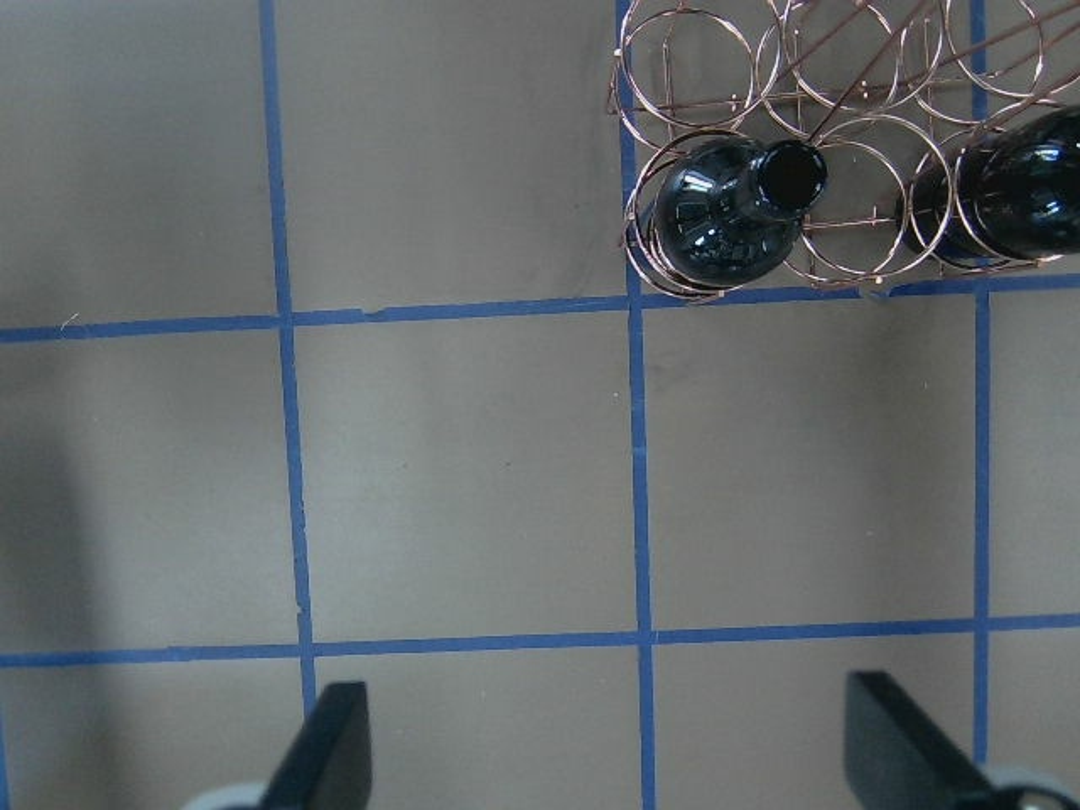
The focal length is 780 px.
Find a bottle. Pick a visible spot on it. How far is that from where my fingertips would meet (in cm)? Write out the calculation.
Where the fingertips would meet: at (602, 692), depth ≈ 16.0 cm
Bottle: at (714, 184), depth ≈ 36.0 cm
Forward = object depth - fingertip depth = 36.0 - 16.0 = 20.0 cm
Right of the fingertips ≈ 6.5 cm
Down from the fingertips ≈ -15.9 cm
Total distance = √(forward² + right² + down²) = √(20.0² + 6.5² + (-15.9)²) = 26.4 cm
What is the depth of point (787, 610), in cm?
55.6
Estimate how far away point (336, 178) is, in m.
0.539
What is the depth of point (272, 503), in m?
0.558
